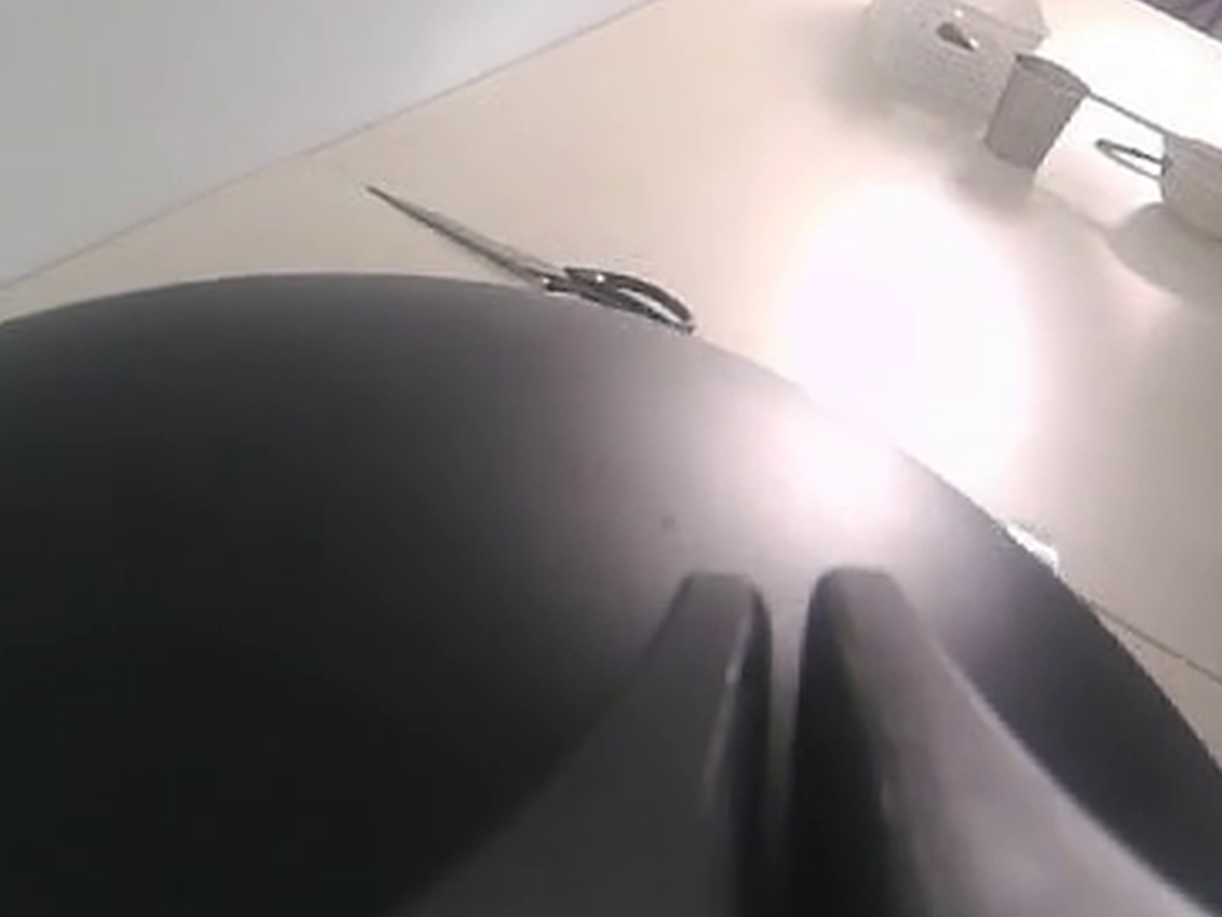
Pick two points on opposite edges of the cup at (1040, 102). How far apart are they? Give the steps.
Real size ≈ 8.2 cm
Edge pixels: (1010, 163), (1059, 64)
Size in the image = sqrt((1059 - 1010)^2 + (163 - 64)^2) = 110 px
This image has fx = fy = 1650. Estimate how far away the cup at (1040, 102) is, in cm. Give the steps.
Distance from the camera = focal length * real size / size in the image = 1650 * 8.2 / 110 = 123.0 cm
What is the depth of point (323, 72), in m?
0.803
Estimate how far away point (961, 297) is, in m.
1.036
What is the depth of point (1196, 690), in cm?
80.2
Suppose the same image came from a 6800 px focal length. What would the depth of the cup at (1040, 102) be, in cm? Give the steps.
Distance from the camera = focal length * real size / size in the image = 6800 * 8.2 / 110 = 506.9 cm
